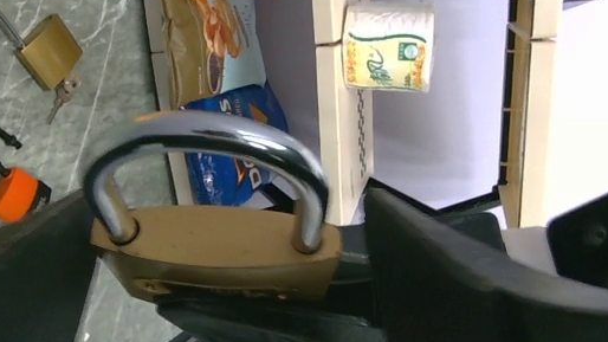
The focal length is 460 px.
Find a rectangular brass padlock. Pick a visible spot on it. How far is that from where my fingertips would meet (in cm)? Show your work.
Where the fingertips would meet: at (234, 194), depth ≈ 14.9 cm
Rectangular brass padlock: at (50, 53), depth ≈ 41.3 cm
Forward = object depth − fingertip depth = 41.3 − 14.9 = 26.4 cm
Right of the fingertips ≈ -17.5 cm
Down from the fingertips ≈ -9.4 cm
Total distance = √(forward² + right² + down²) = √(26.4² + (-17.5)² + (-9.4)²) = 33.0 cm
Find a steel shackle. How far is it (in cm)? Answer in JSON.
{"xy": [179, 130], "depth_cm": 8.8}
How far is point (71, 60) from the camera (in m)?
0.435
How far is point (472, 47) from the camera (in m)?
0.746
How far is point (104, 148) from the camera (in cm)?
9.4
